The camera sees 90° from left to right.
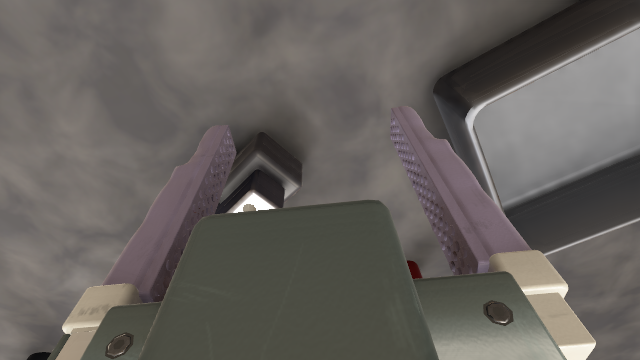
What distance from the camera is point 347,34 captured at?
0.622 feet

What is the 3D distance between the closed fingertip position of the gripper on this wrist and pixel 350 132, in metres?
0.062

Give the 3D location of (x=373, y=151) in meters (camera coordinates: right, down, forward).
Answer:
(0.038, -0.020, 0.232)

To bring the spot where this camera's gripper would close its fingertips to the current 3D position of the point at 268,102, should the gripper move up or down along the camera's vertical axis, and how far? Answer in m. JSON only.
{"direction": "up", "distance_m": 0.025}

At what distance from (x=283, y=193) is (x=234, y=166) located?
0.121 feet

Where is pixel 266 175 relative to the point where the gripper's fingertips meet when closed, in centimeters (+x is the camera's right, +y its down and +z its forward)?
(-2.8, 2.2, 3.1)

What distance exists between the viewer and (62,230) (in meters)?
0.260

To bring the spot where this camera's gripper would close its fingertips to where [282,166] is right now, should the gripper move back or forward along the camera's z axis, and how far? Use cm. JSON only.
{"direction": "forward", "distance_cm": 3.7}

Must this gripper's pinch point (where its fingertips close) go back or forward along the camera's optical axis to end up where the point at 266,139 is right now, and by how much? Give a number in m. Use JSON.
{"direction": "forward", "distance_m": 0.045}

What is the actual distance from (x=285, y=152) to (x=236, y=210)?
0.057m

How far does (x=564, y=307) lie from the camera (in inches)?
2.64

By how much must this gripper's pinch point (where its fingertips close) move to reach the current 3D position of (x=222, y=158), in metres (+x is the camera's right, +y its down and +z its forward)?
(-0.039, 0.016, -0.021)

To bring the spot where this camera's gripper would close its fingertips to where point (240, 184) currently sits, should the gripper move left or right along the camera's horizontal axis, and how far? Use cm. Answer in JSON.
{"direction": "left", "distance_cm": 4.5}

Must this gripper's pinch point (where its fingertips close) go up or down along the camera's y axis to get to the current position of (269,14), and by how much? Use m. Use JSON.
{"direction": "up", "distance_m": 0.068}

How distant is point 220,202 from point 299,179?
0.054m

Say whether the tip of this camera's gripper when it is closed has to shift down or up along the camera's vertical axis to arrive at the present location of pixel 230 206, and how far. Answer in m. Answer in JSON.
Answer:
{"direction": "down", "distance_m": 0.040}

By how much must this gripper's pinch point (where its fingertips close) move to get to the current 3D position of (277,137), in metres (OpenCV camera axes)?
(-0.025, -0.004, 0.056)

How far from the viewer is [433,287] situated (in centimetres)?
6.2

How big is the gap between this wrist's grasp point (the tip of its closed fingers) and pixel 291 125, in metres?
0.055

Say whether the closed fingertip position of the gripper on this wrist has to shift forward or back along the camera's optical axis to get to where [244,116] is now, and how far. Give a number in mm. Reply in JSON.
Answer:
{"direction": "forward", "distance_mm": 47}
